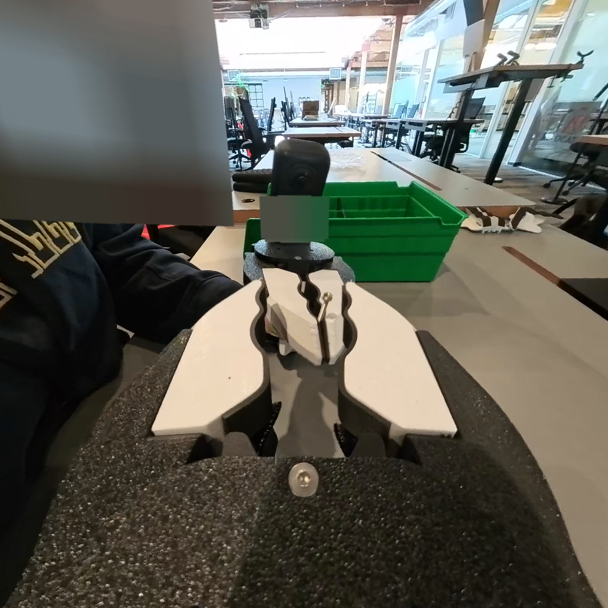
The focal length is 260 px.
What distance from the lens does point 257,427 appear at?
0.074 meters

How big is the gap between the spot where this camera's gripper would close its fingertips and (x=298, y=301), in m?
0.028

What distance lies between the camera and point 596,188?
3260 mm

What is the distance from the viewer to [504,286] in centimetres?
38.1

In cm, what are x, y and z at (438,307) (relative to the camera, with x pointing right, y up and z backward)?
(18.1, -0.4, -34.3)

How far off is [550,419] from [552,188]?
4672mm

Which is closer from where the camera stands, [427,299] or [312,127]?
[427,299]

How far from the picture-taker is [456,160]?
4838 mm

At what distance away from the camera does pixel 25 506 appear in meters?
0.175

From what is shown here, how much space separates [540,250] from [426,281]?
272 millimetres

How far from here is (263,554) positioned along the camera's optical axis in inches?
1.56

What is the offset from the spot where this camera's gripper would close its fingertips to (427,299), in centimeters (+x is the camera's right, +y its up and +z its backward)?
(17.4, -0.4, -21.6)

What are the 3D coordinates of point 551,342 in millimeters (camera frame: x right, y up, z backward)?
(280, -44, -289)

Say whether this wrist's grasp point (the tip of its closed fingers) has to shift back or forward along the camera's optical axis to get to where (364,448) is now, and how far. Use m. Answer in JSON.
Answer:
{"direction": "back", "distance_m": 0.086}

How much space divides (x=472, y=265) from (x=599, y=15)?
5817 mm

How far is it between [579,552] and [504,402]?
9.9cm

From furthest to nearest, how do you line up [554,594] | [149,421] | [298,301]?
[298,301] → [149,421] → [554,594]

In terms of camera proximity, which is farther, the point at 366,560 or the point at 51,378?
the point at 51,378

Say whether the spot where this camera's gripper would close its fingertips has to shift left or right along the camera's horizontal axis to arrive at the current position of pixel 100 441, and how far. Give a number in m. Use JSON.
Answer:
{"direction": "left", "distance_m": 0.046}

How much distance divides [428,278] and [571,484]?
26.5cm

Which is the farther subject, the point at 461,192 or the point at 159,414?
the point at 461,192

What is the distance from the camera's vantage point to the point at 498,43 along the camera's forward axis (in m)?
4.433

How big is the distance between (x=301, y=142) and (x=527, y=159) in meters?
6.107

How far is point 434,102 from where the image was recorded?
15.788ft

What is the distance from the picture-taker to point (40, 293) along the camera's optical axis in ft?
0.597

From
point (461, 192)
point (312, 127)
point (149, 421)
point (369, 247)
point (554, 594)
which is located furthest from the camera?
point (312, 127)

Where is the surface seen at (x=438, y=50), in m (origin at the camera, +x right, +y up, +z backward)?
(2.555, 4.813, -4.837)
